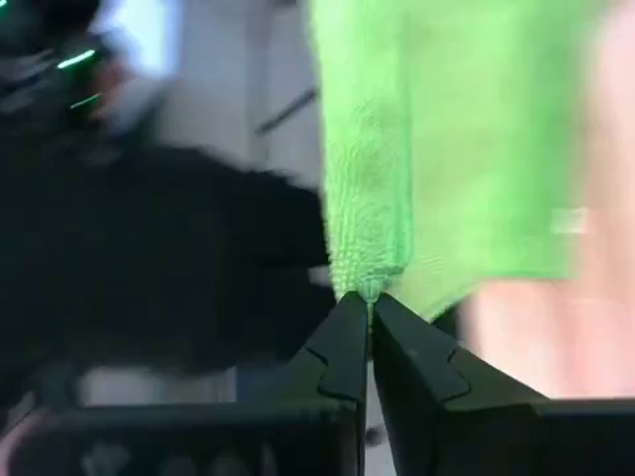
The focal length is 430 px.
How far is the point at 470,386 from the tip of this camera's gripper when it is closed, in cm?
4.8

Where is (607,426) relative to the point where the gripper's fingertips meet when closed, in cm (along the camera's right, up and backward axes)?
(0.9, 0.2, 7.4)

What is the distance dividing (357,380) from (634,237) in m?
0.330

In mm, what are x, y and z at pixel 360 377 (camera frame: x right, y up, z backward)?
(7, -21, -65)

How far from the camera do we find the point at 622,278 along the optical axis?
1.005 feet

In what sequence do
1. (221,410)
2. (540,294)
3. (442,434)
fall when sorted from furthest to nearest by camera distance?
(540,294) → (442,434) → (221,410)

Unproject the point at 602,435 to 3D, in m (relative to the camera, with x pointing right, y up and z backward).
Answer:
(0.024, -0.017, -0.035)

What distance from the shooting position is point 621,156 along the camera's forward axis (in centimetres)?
31.7

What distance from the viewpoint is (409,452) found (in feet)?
0.242

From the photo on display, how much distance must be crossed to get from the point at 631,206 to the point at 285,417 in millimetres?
362

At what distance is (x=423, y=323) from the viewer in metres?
0.085

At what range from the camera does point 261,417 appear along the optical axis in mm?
36

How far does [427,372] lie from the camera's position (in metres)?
0.066

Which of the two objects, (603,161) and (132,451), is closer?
(132,451)

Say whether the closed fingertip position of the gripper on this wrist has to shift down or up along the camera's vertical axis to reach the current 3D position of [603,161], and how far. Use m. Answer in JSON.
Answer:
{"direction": "up", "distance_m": 0.078}

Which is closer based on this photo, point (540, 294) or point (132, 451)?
point (132, 451)

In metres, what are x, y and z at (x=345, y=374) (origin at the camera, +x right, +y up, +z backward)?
(0.004, -0.021, -0.065)

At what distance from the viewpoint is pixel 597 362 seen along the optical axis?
312mm

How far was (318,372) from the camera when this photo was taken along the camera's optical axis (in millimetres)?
66

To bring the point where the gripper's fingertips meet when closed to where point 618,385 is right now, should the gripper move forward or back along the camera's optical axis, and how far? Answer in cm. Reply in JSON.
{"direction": "forward", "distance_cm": 19.2}

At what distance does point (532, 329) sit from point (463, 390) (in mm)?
339

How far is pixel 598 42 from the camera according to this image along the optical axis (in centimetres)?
34.0

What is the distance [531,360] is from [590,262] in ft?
0.308

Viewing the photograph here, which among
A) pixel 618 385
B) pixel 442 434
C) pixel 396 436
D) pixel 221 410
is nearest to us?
pixel 221 410

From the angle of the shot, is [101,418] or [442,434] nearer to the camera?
[101,418]

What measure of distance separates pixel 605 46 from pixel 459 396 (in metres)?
0.392

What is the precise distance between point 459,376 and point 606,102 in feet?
1.187
